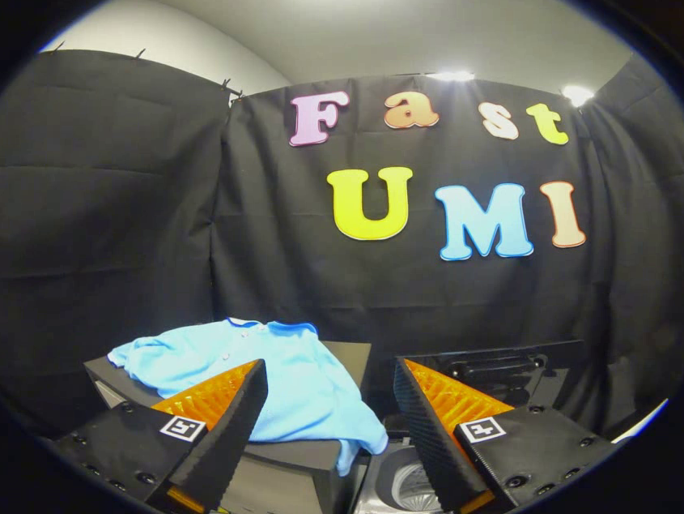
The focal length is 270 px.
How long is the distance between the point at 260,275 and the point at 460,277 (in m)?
0.747

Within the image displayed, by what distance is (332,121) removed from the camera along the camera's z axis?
1017 mm

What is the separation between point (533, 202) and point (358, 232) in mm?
707

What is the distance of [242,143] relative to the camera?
1019 mm

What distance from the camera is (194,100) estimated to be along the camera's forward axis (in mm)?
837

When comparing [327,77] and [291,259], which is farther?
[327,77]

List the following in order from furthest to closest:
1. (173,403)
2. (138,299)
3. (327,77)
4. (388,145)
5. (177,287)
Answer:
(327,77)
(388,145)
(177,287)
(138,299)
(173,403)

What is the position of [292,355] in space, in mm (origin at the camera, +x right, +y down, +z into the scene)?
(-62, 141, 306)

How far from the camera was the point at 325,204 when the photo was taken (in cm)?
101.6

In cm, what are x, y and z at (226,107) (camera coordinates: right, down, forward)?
(-57.2, -85.4, 102.4)

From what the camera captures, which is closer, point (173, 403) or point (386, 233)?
point (173, 403)

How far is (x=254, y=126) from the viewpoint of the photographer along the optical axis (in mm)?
1029

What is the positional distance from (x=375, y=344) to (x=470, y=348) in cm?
36.1

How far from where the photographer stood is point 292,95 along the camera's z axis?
1.051 meters

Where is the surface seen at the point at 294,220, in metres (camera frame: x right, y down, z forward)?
(-0.183, -0.159, 0.998)

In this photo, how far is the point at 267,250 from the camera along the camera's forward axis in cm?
99.4

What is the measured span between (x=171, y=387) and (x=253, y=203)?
2.900 feet

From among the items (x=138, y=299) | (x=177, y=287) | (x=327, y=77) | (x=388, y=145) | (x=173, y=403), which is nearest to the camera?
(x=173, y=403)

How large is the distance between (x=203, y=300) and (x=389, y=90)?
133.4 centimetres

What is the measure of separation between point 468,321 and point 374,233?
1.676ft

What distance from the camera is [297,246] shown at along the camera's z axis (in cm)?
99.7

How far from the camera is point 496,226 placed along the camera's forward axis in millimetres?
841

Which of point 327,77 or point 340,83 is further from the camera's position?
point 327,77
